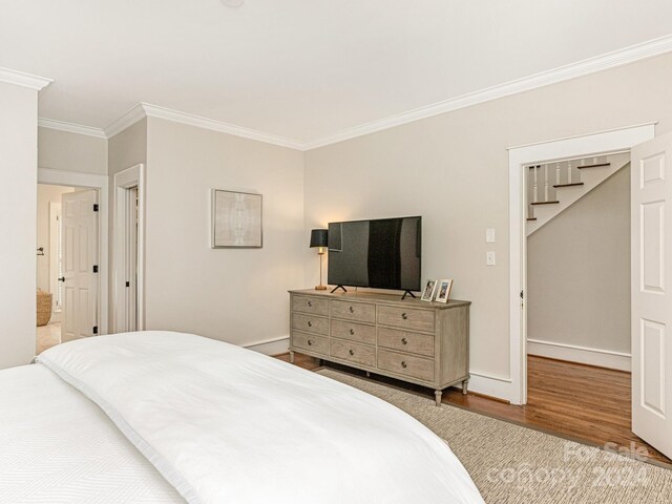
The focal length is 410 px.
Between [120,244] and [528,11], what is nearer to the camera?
[528,11]

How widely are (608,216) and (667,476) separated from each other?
9.96 feet

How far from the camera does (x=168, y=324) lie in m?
3.95

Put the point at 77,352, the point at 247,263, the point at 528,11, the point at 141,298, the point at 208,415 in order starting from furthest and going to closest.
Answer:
the point at 247,263
the point at 141,298
the point at 528,11
the point at 77,352
the point at 208,415

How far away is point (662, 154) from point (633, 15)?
0.83 metres

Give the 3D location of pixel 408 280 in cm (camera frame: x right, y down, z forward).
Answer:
(67, 27, 373)

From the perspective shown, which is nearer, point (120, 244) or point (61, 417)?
point (61, 417)

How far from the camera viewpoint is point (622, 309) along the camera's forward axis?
434 centimetres

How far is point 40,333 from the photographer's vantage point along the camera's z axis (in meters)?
6.21

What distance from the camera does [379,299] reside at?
3693 millimetres

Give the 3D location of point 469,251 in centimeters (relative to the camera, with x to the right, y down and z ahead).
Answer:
(119, 0, 361)

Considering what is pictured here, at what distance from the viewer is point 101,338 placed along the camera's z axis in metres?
2.20

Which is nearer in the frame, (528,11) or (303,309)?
(528,11)

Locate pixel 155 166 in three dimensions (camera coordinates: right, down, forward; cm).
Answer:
(-172, -82, 388)

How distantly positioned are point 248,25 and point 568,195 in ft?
12.7

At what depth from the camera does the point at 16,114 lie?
125 inches

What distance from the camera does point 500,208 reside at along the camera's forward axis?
11.2 feet

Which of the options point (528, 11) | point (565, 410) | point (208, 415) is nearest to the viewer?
point (208, 415)

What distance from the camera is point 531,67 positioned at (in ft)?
9.95

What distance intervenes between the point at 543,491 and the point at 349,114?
341cm

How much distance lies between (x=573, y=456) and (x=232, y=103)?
12.3ft

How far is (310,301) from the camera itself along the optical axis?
432 cm

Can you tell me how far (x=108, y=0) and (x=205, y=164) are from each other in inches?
81.5
